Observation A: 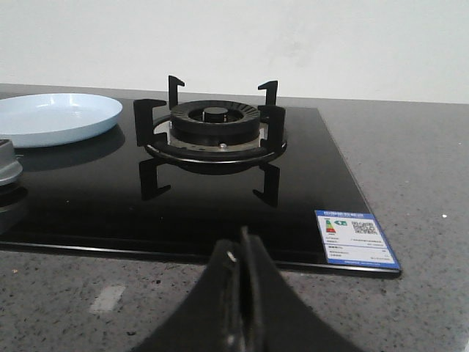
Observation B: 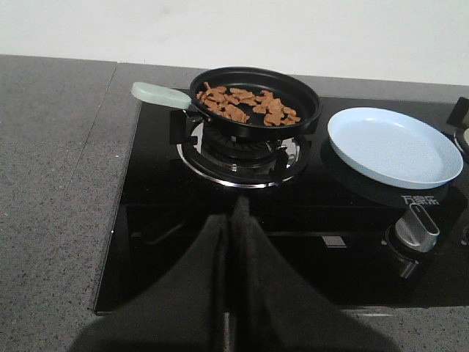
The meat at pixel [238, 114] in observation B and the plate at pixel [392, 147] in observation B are 25 centimeters apart.
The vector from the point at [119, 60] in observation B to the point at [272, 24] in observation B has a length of 30 centimeters.
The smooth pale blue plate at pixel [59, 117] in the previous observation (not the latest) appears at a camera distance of 50 centimeters.
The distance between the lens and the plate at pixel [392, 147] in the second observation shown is 53 centimeters.
